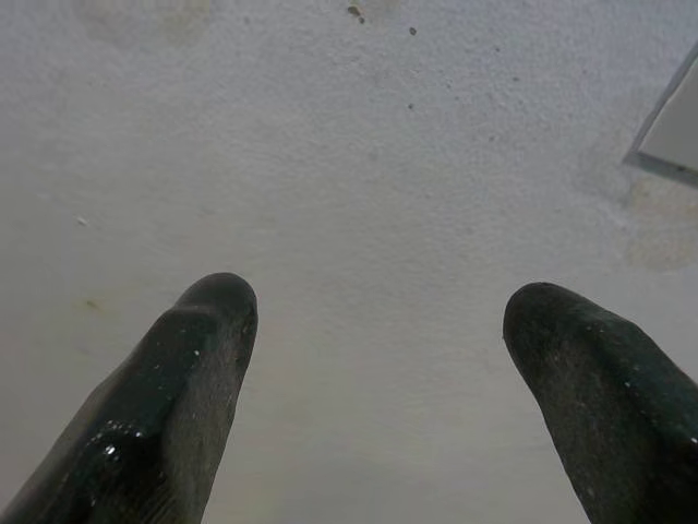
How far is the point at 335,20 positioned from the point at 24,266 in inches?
10.00

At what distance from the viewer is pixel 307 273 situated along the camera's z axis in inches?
10.82

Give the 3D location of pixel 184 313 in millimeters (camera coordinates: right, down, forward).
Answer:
(-29, 8, 76)

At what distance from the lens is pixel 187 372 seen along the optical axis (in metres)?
0.06

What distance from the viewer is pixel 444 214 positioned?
0.25 m

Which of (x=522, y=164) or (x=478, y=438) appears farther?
(x=478, y=438)

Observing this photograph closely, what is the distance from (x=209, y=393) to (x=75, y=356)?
0.32 meters

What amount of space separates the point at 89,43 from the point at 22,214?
119mm

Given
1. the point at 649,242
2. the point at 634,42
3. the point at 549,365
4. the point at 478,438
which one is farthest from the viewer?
the point at 478,438

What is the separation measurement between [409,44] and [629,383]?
19.3 centimetres

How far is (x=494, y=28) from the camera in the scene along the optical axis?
20.5cm

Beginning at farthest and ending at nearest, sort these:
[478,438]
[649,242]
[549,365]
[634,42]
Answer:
[478,438] → [649,242] → [634,42] → [549,365]

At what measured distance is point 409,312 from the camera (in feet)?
0.92

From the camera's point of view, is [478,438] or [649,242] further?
[478,438]

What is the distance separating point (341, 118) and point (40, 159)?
178mm

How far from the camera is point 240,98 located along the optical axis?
9.03 inches

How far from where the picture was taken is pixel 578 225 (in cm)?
24.5

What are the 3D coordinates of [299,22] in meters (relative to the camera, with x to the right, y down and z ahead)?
(-0.026, -0.117, 0.211)

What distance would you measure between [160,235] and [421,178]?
0.16 metres

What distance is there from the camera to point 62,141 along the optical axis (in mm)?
248

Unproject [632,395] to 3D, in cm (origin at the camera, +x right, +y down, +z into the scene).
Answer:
(4.0, 1.9, 6.3)

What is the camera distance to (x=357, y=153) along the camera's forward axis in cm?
23.8
